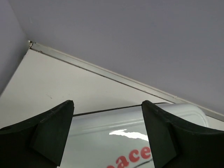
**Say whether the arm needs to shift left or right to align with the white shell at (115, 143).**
right

